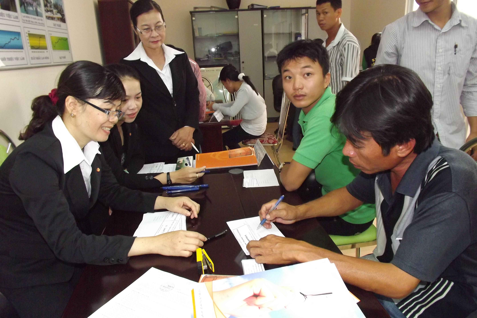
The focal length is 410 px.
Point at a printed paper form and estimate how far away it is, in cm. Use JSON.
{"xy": [250, 231], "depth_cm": 113.4}
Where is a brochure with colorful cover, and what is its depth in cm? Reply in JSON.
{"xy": [227, 158], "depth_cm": 175.4}
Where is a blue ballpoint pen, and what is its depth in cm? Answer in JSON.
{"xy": [183, 186], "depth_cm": 144.8}
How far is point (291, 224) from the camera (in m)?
1.184
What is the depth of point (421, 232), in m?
0.907
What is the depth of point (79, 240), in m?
1.062
